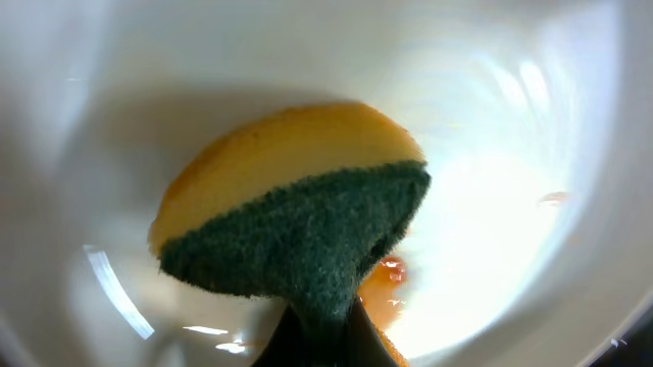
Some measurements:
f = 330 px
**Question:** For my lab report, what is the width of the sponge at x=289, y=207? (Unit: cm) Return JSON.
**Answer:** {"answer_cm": 4.9}

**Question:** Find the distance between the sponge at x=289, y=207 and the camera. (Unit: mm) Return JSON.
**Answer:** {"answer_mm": 64}

